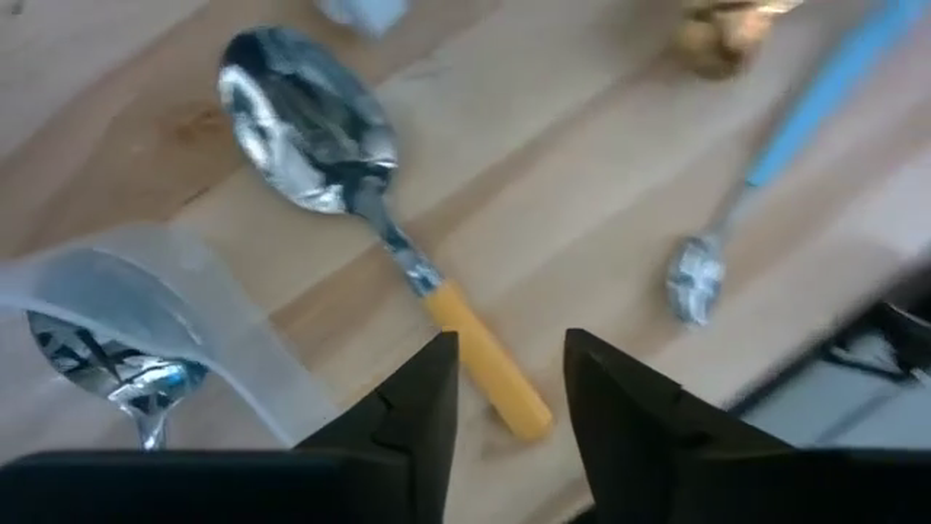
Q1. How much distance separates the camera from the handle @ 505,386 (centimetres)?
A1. ~20.0 cm

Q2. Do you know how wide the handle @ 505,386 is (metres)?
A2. ~0.017 m

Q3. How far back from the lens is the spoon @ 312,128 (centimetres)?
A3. ~13.7 cm

